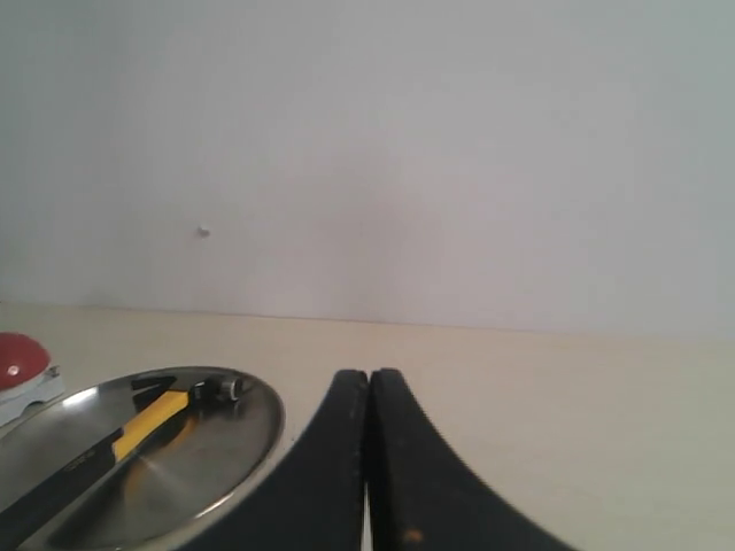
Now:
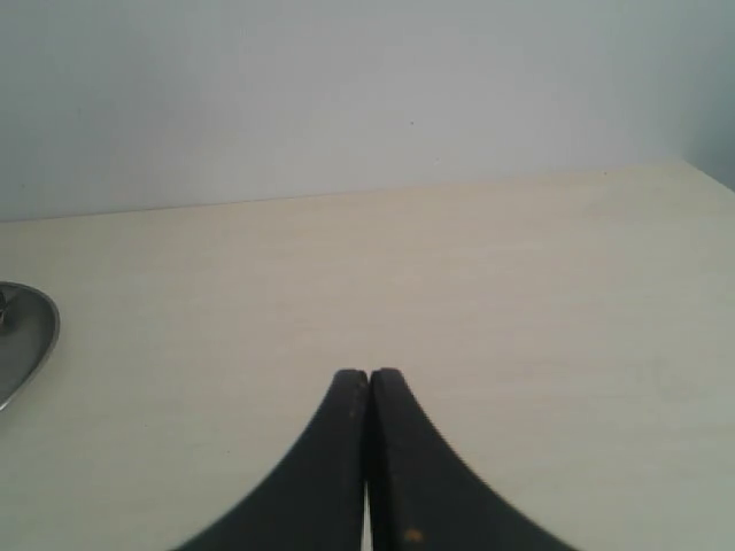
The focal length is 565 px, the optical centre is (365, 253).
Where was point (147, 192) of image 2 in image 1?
[365, 305]
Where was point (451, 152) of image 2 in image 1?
[680, 306]
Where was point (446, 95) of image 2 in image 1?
[679, 248]
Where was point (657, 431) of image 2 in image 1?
out of view
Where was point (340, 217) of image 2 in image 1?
[548, 358]
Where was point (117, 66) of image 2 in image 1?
[361, 197]
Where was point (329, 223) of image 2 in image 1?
[535, 362]
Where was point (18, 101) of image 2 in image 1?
[279, 219]
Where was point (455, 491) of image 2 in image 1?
on the gripper
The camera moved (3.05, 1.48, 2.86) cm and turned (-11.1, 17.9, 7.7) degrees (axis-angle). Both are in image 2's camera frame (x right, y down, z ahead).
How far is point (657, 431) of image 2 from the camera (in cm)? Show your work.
Match in image 1: out of view, so can't triangulate
Estimated depth ≈ 34.3 cm
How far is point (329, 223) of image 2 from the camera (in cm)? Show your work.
Match in image 1: (535, 362)
Lens distortion: small
Corrected for the turn = (535, 362) rotated by (11.1, -17.9, -7.7) degrees = (357, 238)
Parallax in x = 357 - 329 = 28 px
Pixels from centre = 357 - 365 = -8 px
Depth = (focal length × move right - pixels from centre × move ahead) / parallax = (565 × 3.05 - (-8) × 2.86) / 28 = (1723.25 - (-22.88)) / 28 = 1746.13 / 28 = 62.4 cm
